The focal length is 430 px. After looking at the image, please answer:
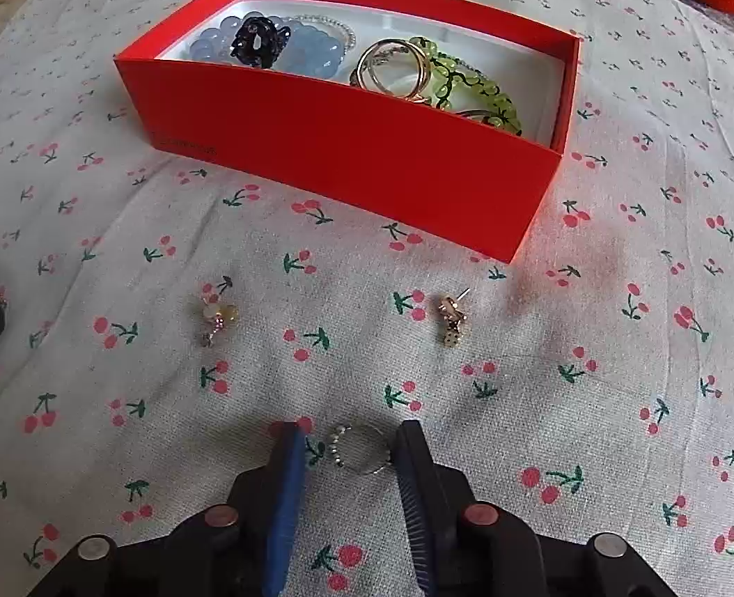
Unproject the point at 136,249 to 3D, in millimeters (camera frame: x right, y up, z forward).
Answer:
(-89, 20, 150)

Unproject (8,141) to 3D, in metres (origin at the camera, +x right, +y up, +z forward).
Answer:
(-0.230, 0.108, 0.192)

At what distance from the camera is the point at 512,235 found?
13.9 centimetres

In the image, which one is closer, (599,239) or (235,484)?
(235,484)

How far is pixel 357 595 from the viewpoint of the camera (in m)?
0.091

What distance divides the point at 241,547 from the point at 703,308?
181 millimetres

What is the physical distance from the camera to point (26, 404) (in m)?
0.115

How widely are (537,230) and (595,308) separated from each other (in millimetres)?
40

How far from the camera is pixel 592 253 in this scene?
15.2 centimetres

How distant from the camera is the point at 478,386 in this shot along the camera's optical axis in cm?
12.5

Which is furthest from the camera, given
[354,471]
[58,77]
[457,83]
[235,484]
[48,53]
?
[48,53]

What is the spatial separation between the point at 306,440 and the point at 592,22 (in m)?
0.349

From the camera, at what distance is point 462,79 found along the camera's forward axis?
151mm

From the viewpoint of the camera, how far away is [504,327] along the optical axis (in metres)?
0.135

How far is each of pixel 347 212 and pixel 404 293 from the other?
0.042 meters

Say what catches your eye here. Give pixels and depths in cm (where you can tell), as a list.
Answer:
- silver beaded ring [359, 448]
- red box [351, 154]: 14.0 cm

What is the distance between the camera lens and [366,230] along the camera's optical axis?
15.6 centimetres

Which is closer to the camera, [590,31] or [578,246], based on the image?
[578,246]
